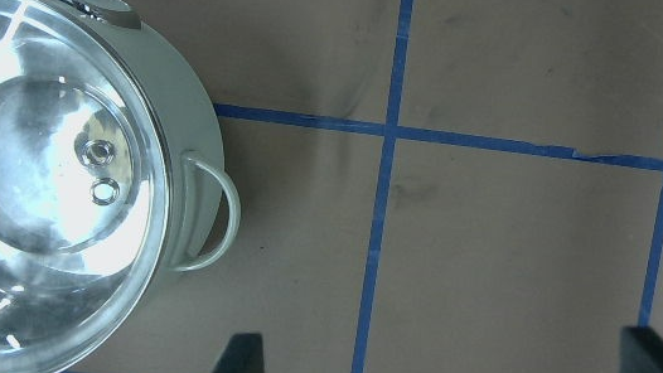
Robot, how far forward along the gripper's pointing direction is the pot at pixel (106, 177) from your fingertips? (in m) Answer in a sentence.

Moving straight along its axis, the tool tip reaches the level of the pot at pixel (106, 177) after 0.23m.

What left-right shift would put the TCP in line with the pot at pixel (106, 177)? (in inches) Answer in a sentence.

Relative to the jaws, the side-to-side position of the pot at pixel (106, 177) is 8in to the left.

